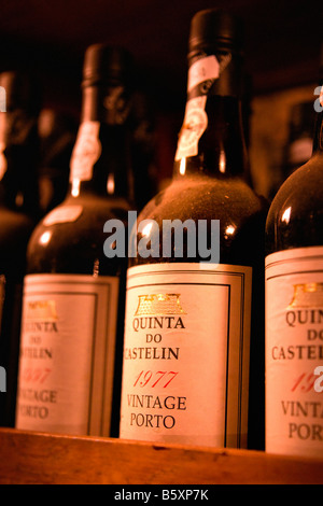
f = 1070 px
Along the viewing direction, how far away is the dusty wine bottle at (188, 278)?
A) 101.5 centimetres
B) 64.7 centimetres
B
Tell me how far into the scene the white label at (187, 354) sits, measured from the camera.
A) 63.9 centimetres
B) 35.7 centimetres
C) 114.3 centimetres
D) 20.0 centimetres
A
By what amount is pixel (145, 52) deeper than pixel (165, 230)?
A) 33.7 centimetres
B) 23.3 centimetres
B
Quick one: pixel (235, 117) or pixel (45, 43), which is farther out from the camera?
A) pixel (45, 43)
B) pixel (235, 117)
A
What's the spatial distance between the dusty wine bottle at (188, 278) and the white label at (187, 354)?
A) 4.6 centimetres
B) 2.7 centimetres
A
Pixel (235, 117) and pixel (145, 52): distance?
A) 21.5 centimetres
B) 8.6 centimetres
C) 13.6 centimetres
A
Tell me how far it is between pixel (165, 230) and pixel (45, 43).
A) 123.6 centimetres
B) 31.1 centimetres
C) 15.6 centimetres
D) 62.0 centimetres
B
